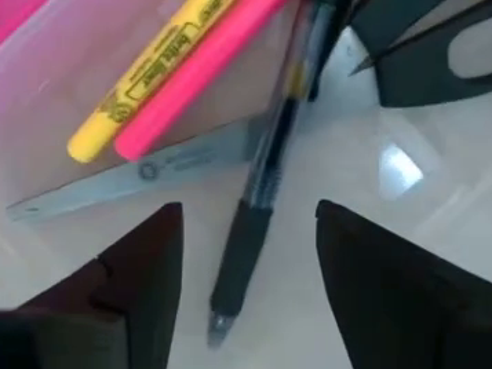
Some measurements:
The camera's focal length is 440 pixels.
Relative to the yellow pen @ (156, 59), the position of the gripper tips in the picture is lower.
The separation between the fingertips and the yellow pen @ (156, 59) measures 0.046 metres.
